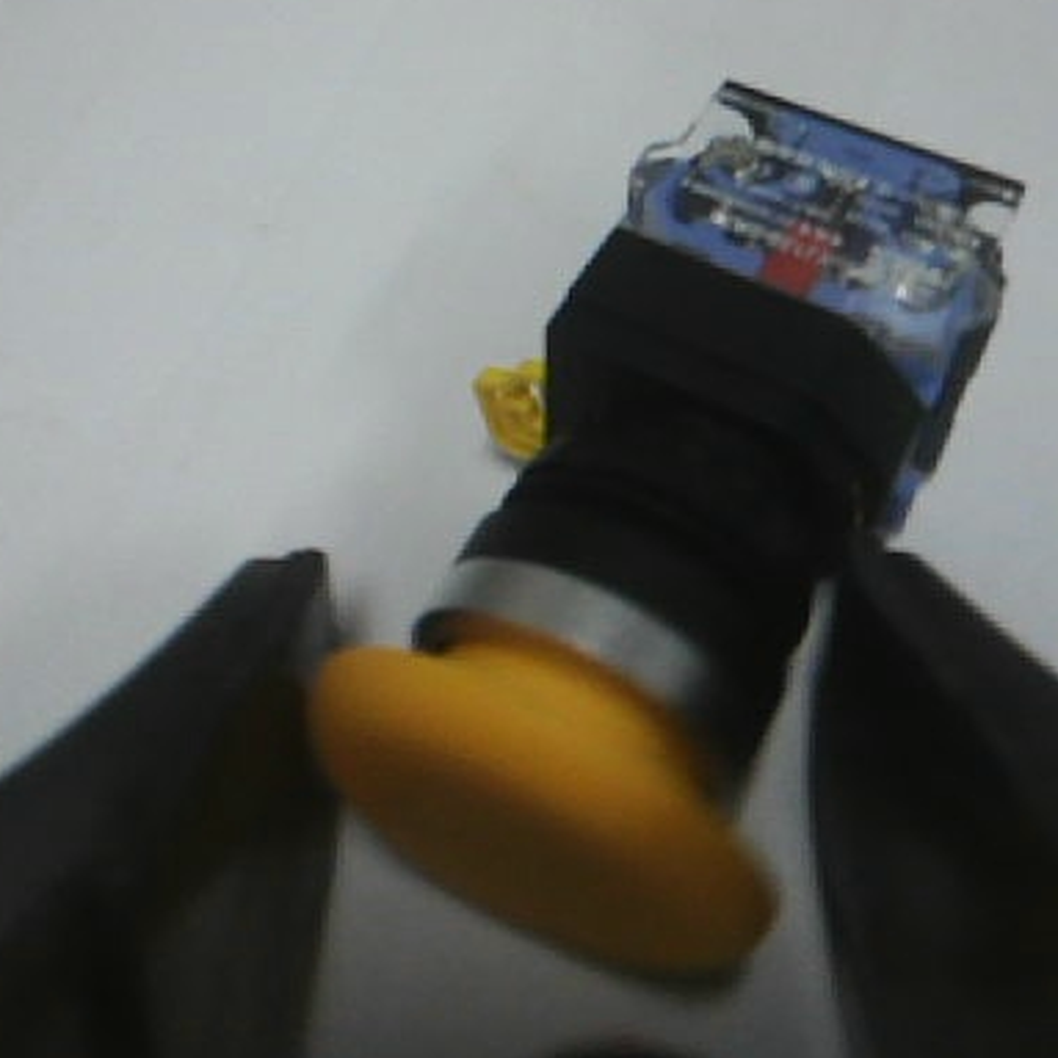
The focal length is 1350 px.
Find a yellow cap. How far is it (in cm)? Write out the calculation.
Position in the image: (542, 788)
Edge pixels: (326, 663), (770, 917)
Size in pixels = sqrt((770 - 326)^2 + (917 - 663)^2) = 512 px
Physical size ≈ 3.8 cm
Depth = focal length * physical size / size in pixels = 1350 * 3.8 / 512 = 10.0 cm
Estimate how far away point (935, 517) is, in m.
0.14
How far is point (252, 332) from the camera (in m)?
0.16
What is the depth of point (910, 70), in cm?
18.1
